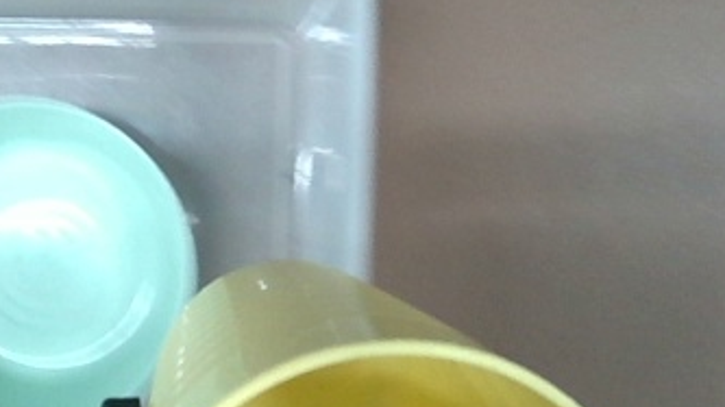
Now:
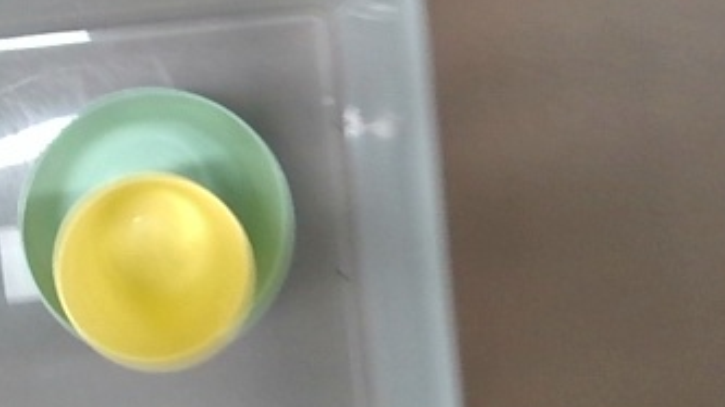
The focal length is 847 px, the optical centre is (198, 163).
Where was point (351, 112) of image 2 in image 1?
[304, 161]
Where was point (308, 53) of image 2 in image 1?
[263, 84]
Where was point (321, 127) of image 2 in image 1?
[270, 178]
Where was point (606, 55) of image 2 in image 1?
[649, 135]
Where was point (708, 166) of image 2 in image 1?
out of view
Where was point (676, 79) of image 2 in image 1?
out of view
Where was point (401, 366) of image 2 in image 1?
out of view
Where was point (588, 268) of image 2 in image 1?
out of view
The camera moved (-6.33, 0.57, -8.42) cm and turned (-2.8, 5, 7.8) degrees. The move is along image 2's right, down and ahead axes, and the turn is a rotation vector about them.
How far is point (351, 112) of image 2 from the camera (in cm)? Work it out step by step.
In image 1: (304, 161)
Lens distortion: small
With the camera's turn undone = (304, 161) rotated by (2.8, -5, -7.8) degrees = (226, 111)
Shift in x = 226 − 351 = -125 px
Pixels from centre = 226 − 198 = 28 px
Depth = (focal length × move right − pixels from centre × move ahead) ÷ shift = (847 × (-6.33) − 28 × (-8.42)) ÷ (-125) = (-5361.51 − (-235.76)) ÷ (-125) = -5125.75 ÷ (-125) = 41.0 cm
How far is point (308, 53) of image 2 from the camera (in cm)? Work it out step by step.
In image 1: (263, 84)
Lens distortion: small
With the camera's turn undone = (263, 84) rotated by (2.8, -5, -7.8) degrees = (175, 39)
Shift in x = 175 − 308 = -133 px
Pixels from centre = 175 − 198 = -23 px
Depth = (focal length × move right − pixels from centre × move ahead) ÷ shift = (847 × (-6.33) − (-23) × (-8.42)) ÷ (-133) = (-5361.51 − 193.66) ÷ (-133) = -5555.17 ÷ (-133) = 41.8 cm
